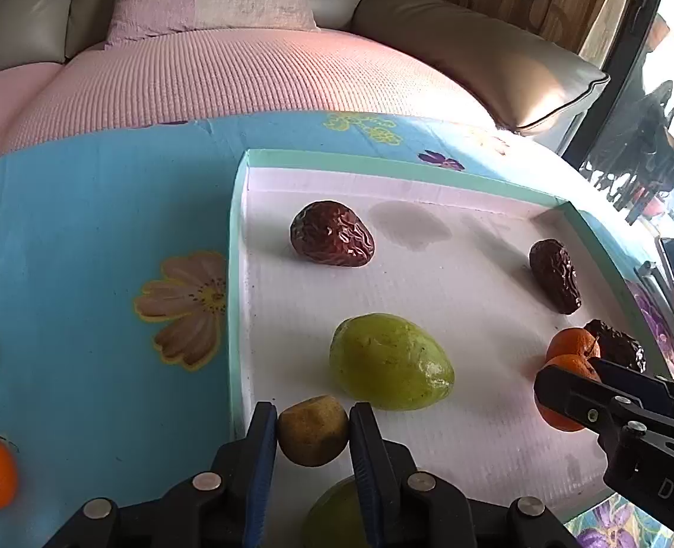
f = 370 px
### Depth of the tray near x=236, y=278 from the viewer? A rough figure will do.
Around 15 cm

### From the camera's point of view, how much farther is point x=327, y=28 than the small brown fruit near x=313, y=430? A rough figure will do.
Around 67 cm

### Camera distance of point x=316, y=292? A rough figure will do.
Around 19 cm

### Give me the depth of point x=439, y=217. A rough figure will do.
Around 26 cm

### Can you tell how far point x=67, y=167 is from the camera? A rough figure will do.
Around 22 cm

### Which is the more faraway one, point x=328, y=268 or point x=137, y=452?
Point x=328, y=268

